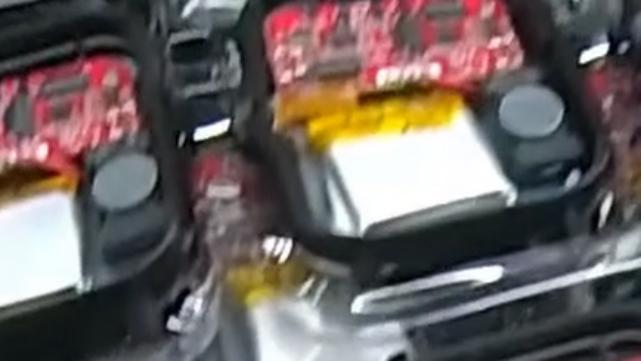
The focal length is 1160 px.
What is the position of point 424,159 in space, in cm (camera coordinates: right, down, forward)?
(1.2, -0.2, 13.1)

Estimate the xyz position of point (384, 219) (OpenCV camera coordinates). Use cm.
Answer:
(0.7, 0.4, 12.6)

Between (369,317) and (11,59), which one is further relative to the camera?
(11,59)

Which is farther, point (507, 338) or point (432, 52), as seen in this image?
point (432, 52)

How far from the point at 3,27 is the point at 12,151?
0.85 inches

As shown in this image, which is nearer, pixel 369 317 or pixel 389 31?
pixel 369 317

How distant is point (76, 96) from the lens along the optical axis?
0.462 ft

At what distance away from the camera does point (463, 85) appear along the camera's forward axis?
137mm

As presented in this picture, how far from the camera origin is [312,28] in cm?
14.3

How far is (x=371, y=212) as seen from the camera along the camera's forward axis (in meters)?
0.13

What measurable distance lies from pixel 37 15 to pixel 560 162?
0.07 m

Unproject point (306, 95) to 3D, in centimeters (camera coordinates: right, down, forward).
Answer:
(-0.2, -1.0, 13.6)

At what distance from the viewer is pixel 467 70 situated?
5.46 inches

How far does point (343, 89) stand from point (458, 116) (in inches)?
0.55

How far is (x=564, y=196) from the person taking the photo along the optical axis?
126 millimetres

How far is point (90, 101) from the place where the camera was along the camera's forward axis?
0.458 ft

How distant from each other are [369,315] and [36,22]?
6.1 cm

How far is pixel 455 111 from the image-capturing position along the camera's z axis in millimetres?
135

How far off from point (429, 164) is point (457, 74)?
0.01 m

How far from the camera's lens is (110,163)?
0.13 metres
